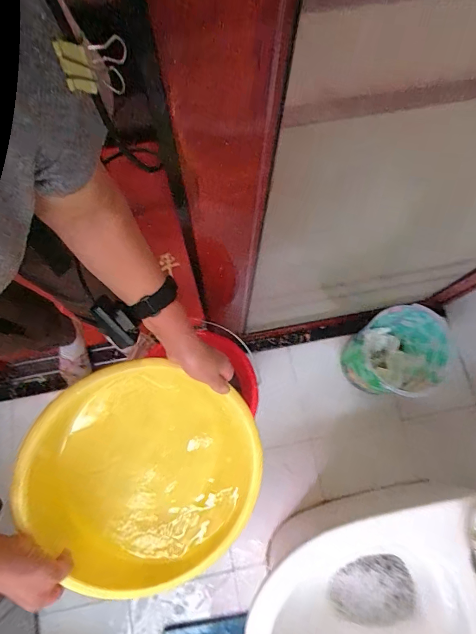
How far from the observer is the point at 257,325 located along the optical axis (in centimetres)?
111.0

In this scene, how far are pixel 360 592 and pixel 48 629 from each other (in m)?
0.858

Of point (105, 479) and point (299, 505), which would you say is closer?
point (105, 479)

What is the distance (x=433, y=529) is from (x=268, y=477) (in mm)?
475

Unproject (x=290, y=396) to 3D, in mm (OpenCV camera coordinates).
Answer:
(168, 253, 1163)

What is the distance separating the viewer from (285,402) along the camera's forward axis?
3.795 ft

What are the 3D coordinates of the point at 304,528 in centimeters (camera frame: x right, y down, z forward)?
(19.2, 61.0, 105.5)

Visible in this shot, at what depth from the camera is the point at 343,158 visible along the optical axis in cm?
39.5

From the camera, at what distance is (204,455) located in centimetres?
61.9

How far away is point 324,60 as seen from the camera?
0.269 metres

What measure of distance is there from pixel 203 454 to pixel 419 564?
0.569m

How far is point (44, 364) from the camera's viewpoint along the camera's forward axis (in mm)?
1132

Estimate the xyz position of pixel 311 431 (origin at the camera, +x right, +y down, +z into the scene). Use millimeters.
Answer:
(229, 355, 1129)

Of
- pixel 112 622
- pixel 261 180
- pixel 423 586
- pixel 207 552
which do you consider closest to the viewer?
pixel 261 180

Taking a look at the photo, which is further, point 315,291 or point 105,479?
point 315,291

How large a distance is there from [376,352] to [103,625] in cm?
110.5

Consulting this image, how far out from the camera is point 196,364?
0.506 metres

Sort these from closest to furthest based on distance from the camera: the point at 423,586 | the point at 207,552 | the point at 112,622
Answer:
the point at 207,552, the point at 423,586, the point at 112,622

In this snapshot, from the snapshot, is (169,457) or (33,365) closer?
(169,457)

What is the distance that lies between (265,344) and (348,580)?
2.161 feet

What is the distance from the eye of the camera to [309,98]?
0.979 feet

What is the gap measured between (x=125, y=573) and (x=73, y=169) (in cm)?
56.0

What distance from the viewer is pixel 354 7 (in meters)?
0.232
